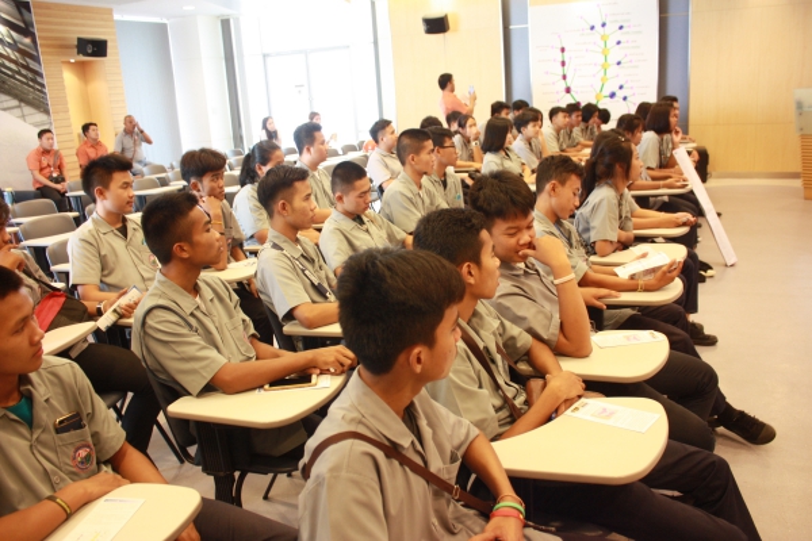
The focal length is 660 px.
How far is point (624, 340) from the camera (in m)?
2.23
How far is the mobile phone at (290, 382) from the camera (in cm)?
201.0
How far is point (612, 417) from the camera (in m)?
1.70
